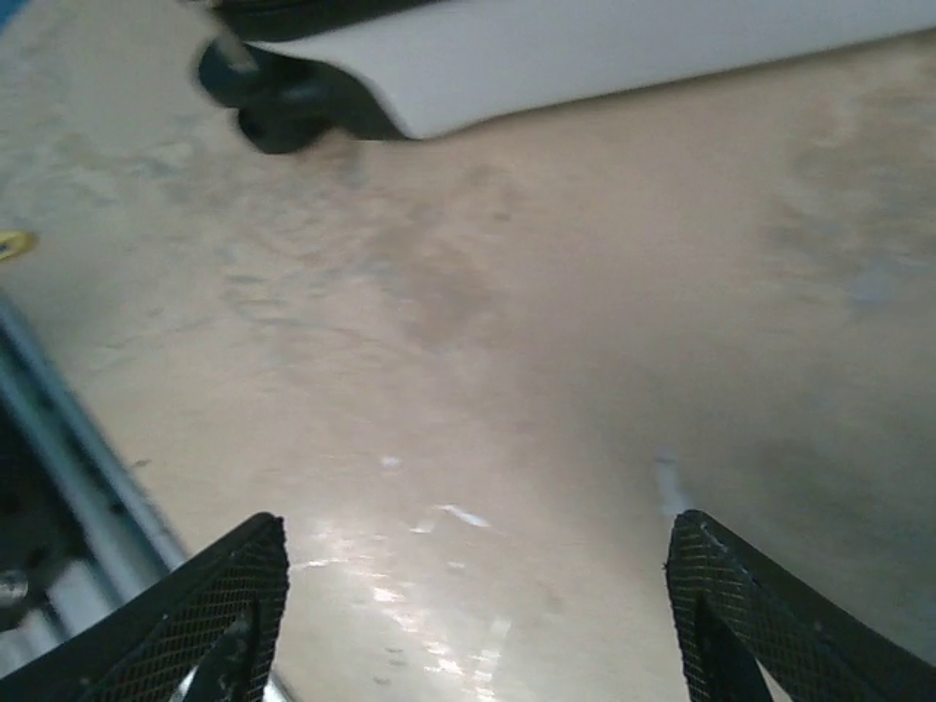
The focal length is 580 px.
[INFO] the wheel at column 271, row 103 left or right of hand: Left
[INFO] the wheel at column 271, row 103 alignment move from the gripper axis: Left by 9.4 cm, up by 5.2 cm
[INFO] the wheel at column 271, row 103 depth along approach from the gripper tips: 20.9 cm
